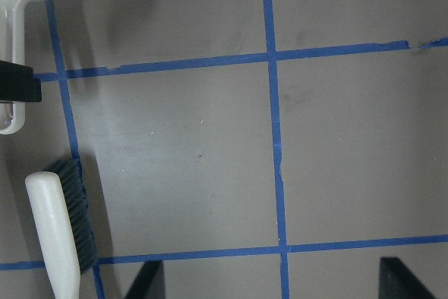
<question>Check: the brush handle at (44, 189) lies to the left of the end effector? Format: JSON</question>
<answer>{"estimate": true}</answer>
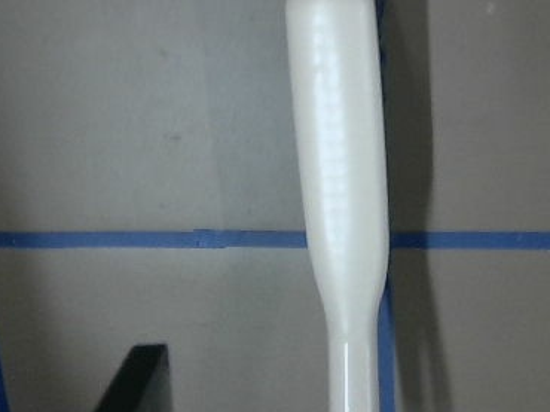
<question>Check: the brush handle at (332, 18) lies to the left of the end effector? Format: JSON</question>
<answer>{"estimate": true}</answer>
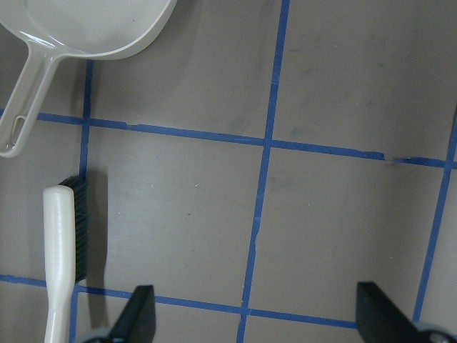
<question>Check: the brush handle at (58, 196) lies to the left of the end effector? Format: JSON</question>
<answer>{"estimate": true}</answer>
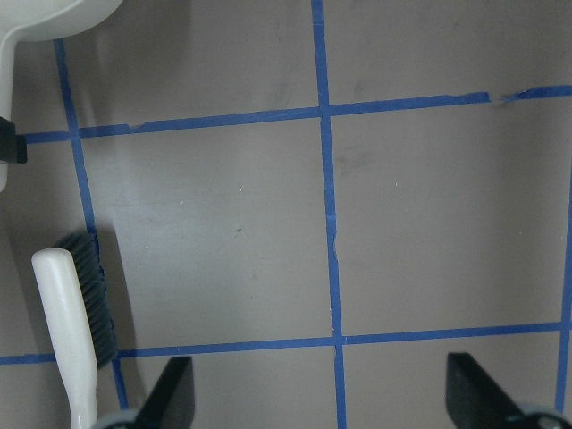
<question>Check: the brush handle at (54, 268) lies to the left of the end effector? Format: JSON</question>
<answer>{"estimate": true}</answer>
